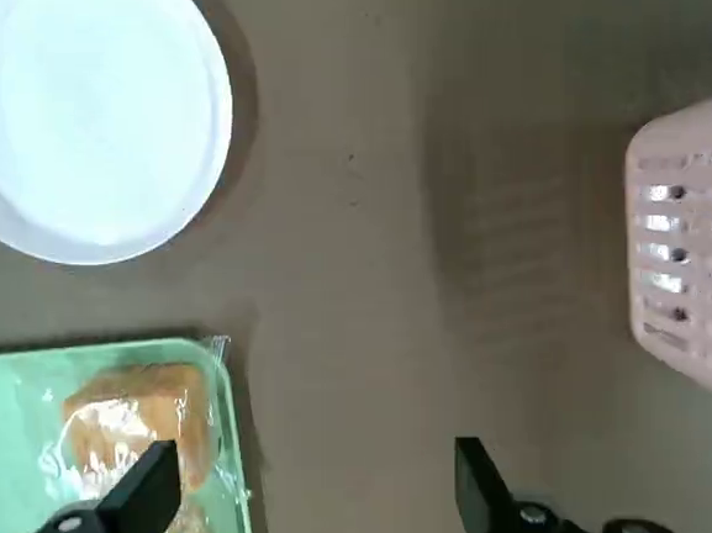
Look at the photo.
[request] Compute the depth of the surface at (x=121, y=391) in camera coordinates. Roughly is fine.
[reply] 11in or so.
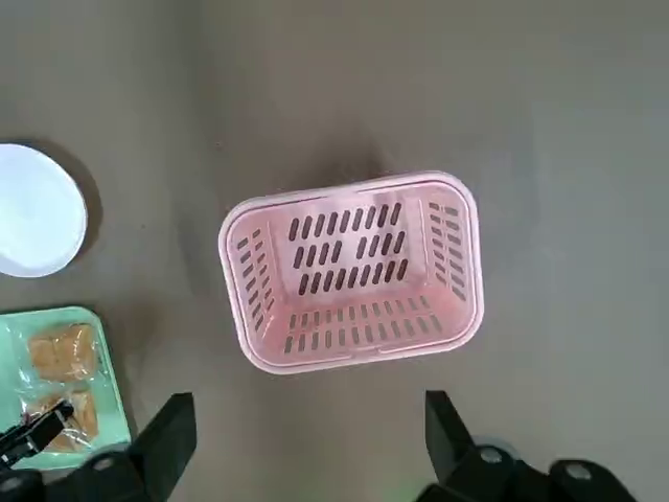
[request] Compute the depth of the surface at (x=24, y=158) in camera coordinates. Roughly is fine.
[reply] 22in or so.
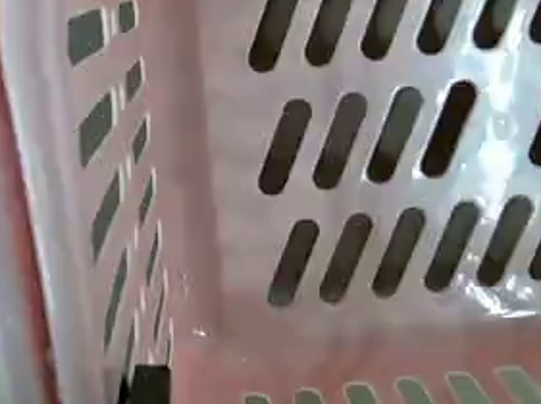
[request] Compute the depth of the surface at (x=332, y=126) in camera coordinates. Roughly is fine.
[reply] 10in or so.
